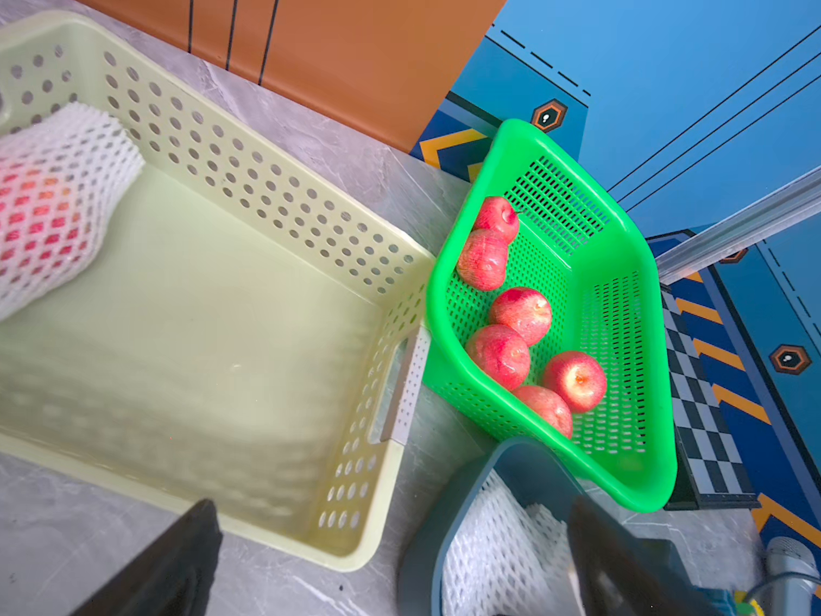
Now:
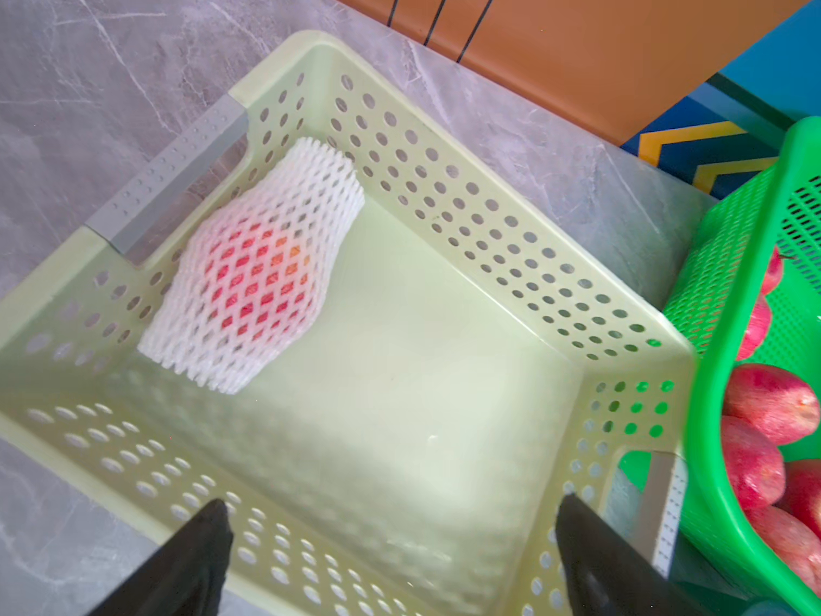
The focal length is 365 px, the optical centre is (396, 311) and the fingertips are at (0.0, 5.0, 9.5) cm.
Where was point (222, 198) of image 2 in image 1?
out of view
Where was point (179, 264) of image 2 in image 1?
out of view
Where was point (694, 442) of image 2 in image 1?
[430, 314]
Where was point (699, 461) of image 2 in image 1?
[434, 328]
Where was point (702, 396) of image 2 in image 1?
[432, 279]
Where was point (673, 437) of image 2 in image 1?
[420, 316]
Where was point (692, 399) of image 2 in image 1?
[427, 284]
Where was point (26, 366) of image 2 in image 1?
out of view
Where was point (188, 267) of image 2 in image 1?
out of view
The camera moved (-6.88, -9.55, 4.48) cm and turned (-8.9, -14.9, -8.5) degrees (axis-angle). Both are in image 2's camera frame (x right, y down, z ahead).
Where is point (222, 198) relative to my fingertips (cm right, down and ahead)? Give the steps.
Match in image 1: out of view, so can't triangulate
Depth ≈ 19.4 cm
Right of the camera ≈ -9.2 cm
Down from the camera ≈ -5.6 cm
Offset = (right, down, depth) - fingertips = (-9.2, -5.6, 19.4) - (0.0, 5.0, 9.5) = (-9.2, -10.6, 9.9) cm
If I closed now, would that point be between the fingertips? no
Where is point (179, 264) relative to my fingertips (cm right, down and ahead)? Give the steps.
Match in image 1: out of view, so can't triangulate
Depth ≈ 19.1 cm
Right of the camera ≈ -11.3 cm
Down from the camera ≈ -2.3 cm
Offset = (right, down, depth) - fingertips = (-11.3, -2.3, 19.1) - (0.0, 5.0, 9.5) = (-11.3, -7.3, 9.6) cm
If I closed now, would that point be between the fingertips? no
